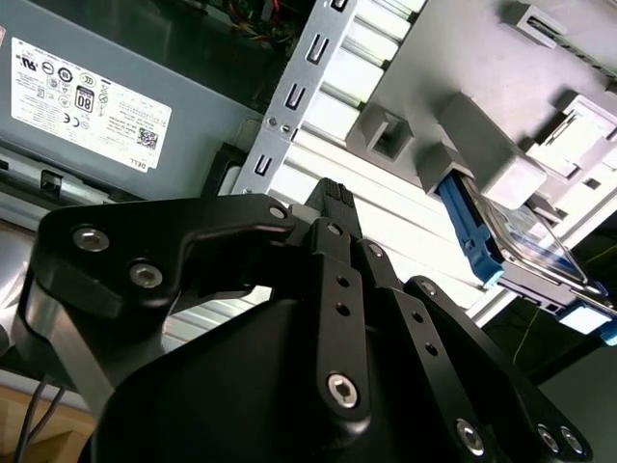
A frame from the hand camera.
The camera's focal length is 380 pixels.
additional distance pixel (172, 165) beyond pixel (40, 246):
5.5 in
pixel (568, 220) to pixel (172, 165) straight line:
15.5 in
pixel (301, 175) camera range:
15.1 in
viewer distance to pixel (93, 41):
6.9 in
which nearer pixel (458, 445) vs pixel (568, 220):
pixel (458, 445)
